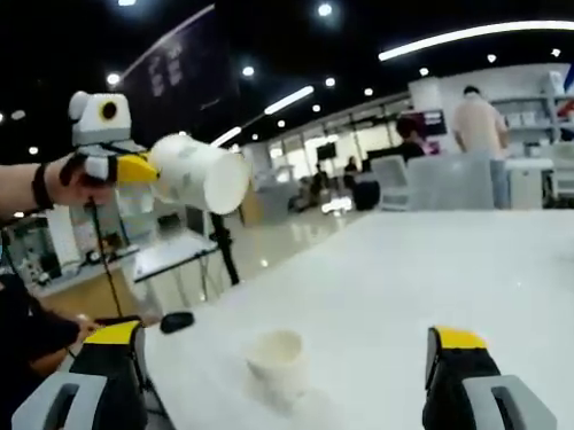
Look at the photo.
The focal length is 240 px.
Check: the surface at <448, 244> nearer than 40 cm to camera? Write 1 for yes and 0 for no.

0

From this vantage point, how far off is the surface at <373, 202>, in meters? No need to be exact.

Maybe 4.47 m.

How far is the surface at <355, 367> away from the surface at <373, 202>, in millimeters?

Looks like 4461 mm.

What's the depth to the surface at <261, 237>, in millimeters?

Close to 4694 mm.

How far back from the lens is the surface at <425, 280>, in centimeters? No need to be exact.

Maybe 49 cm.

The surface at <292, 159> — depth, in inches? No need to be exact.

I'd estimate 235 in.

